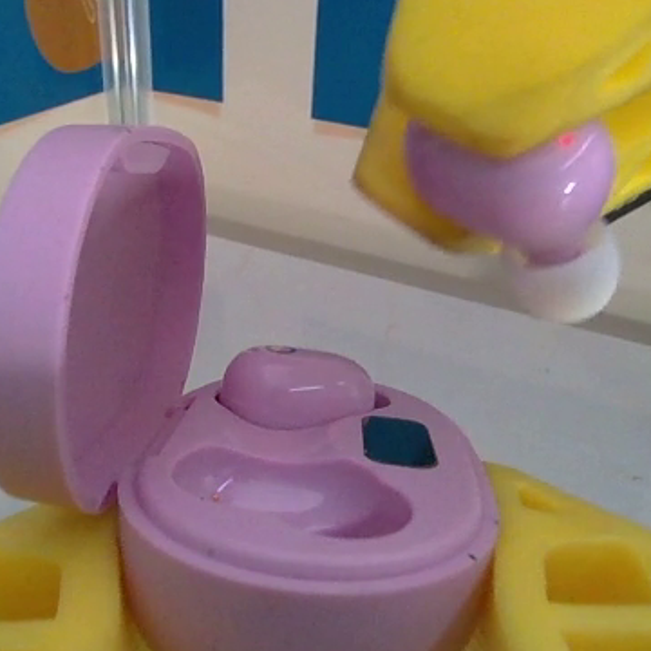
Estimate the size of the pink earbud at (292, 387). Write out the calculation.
Actual span: about 2.0 cm
Edges: (221, 387), (373, 387)
Span in pixels = 373 - 221 = 152 px
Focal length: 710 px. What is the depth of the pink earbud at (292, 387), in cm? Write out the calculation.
Depth = focal length * actual span / span in pixels = 710 * 2.0 / 152 = 9.3 cm
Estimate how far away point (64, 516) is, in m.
0.07
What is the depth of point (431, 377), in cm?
56.6
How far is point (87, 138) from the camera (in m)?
0.07
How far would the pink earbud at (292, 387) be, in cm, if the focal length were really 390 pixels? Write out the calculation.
Depth = focal length * actual span / span in pixels = 390 * 2.0 / 152 = 5.1 cm
